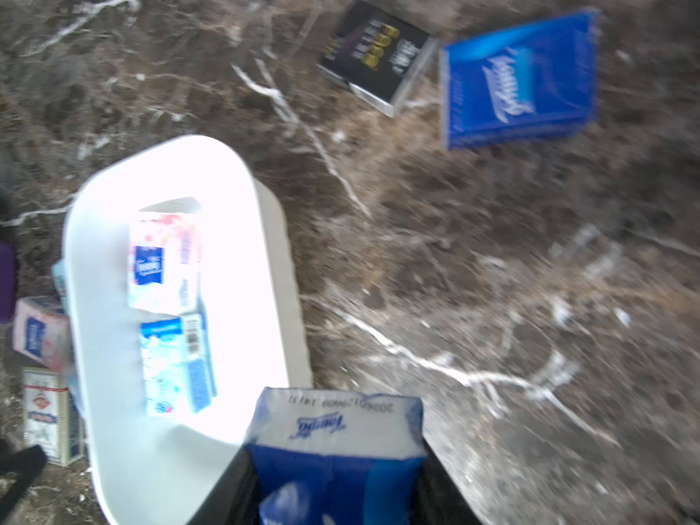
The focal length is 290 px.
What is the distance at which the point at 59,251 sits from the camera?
296 millimetres

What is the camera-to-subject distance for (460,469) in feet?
0.659

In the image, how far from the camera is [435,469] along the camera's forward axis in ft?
0.237

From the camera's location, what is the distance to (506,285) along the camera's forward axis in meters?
0.197

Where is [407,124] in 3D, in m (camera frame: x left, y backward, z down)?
(-0.040, -0.215, -0.091)

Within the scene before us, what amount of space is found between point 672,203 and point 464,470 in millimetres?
194

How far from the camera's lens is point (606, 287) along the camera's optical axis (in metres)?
0.185

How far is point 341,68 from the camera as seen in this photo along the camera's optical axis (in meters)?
0.205

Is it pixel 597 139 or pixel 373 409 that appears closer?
pixel 373 409

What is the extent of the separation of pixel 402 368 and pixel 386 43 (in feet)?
0.671

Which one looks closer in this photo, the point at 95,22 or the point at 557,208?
the point at 557,208

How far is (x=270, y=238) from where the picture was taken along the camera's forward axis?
188mm

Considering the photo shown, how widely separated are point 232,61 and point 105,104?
0.490ft

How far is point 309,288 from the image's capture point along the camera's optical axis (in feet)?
0.748

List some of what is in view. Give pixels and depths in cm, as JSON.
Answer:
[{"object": "blue-and-white pack", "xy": [335, 427], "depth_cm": 6.9}, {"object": "blue pack", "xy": [518, 82], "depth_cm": 17.4}, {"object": "box", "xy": [169, 455], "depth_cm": 23.5}]

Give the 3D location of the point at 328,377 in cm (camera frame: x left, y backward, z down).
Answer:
(1.7, -22.3, 8.2)

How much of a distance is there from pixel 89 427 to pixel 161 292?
99 mm
